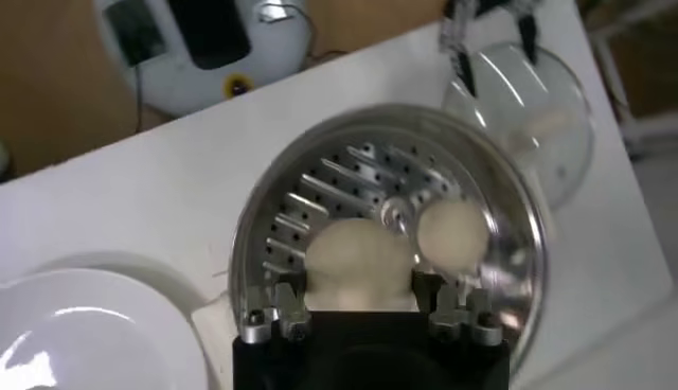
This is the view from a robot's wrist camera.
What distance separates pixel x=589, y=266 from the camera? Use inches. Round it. Around 24 inches.
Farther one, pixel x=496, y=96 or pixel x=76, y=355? Pixel x=496, y=96.
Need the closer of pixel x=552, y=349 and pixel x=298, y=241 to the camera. Pixel x=298, y=241.
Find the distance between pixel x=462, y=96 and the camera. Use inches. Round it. Around 22 inches.
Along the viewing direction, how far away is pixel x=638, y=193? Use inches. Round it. Around 24 inches.
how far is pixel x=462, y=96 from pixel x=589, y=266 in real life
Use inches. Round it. Around 14 inches.
